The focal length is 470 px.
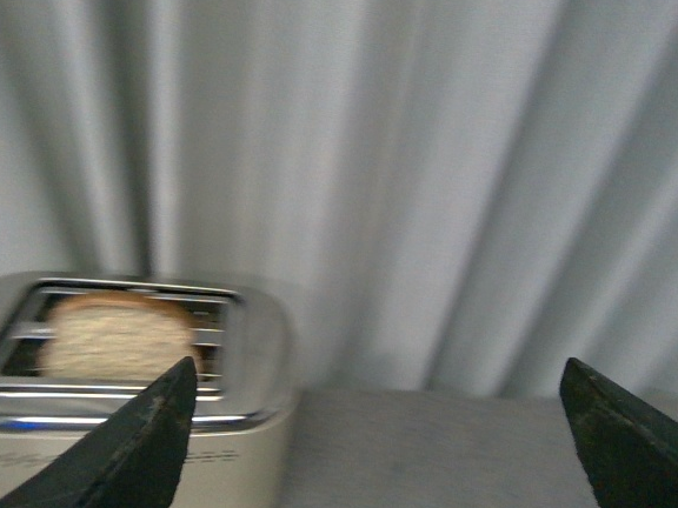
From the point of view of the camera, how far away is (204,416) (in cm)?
29.4

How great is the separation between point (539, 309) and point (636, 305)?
134mm

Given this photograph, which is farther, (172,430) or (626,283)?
(626,283)

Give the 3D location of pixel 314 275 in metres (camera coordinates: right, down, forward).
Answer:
(-0.026, 0.023, 0.495)

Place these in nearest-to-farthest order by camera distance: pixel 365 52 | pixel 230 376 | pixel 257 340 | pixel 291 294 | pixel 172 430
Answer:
pixel 172 430, pixel 230 376, pixel 257 340, pixel 365 52, pixel 291 294

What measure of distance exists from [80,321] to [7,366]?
0.05m

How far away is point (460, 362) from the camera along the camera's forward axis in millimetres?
618

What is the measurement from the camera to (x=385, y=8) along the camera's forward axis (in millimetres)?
384

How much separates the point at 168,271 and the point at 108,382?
0.19 metres

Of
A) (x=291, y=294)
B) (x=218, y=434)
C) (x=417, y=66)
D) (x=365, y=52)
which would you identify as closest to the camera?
(x=218, y=434)

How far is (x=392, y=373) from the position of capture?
0.59 metres

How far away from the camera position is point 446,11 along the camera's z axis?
397mm

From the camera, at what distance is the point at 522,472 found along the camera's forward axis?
0.52m

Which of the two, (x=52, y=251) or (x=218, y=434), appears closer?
(x=218, y=434)

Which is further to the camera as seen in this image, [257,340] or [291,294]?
[291,294]

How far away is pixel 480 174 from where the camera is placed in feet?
1.44

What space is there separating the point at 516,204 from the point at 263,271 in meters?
0.28

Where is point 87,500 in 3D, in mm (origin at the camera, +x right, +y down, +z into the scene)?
(-34, 33, 61)

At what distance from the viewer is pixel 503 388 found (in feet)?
2.12

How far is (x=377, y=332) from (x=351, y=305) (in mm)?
51

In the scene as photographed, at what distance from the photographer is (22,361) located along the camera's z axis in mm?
302

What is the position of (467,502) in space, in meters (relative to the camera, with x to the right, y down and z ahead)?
(0.133, 0.257, 0.475)

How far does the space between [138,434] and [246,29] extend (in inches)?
15.24
